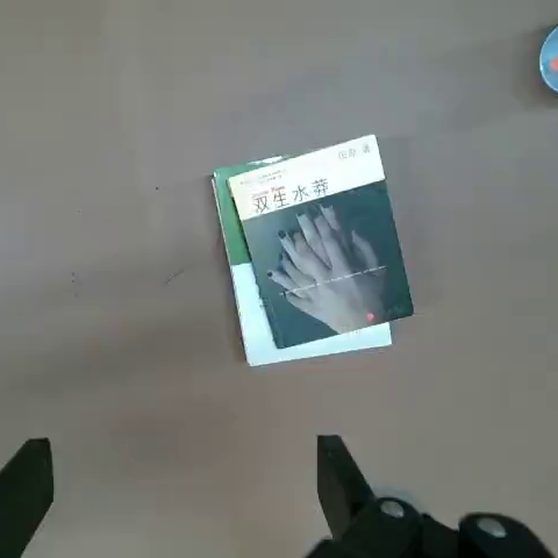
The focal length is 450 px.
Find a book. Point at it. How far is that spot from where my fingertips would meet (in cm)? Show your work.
Where the fingertips would meet: at (188, 438), depth ≈ 15.6 cm
Book: at (313, 209), depth ≈ 50.3 cm
Forward = object depth - fingertip depth = 50.3 - 15.6 = 34.7 cm
Right of the fingertips ≈ 12.0 cm
Down from the fingertips ≈ -13.4 cm
Total distance = sqrt(forward^2 + right^2 + down^2) = sqrt(34.7^2 + 12.0^2 + (-13.4)^2) = 39.1 cm
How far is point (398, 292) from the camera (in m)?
0.513
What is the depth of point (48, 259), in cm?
58.2
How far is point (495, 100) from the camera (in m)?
0.526
